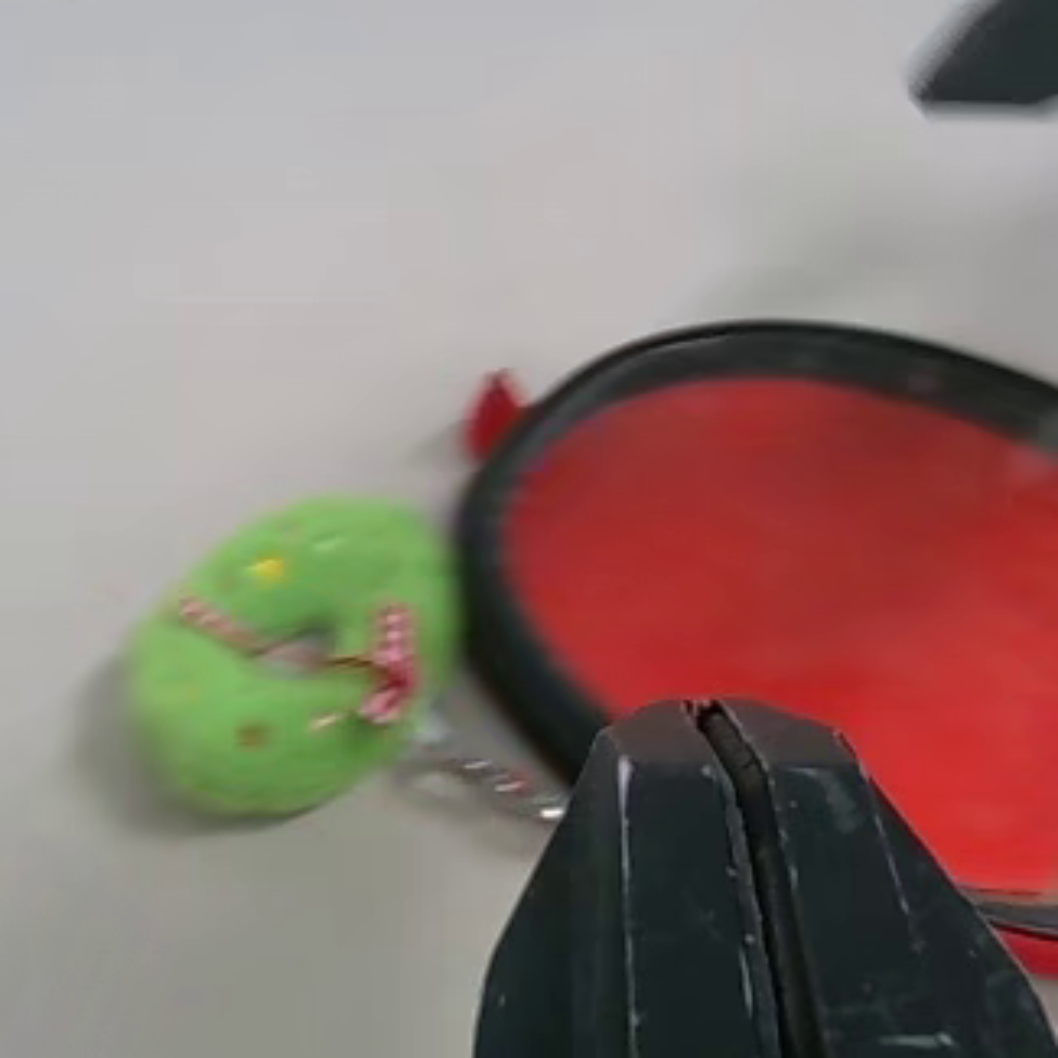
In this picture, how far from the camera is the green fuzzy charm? 0.241 m
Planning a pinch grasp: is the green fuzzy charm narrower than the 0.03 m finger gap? No
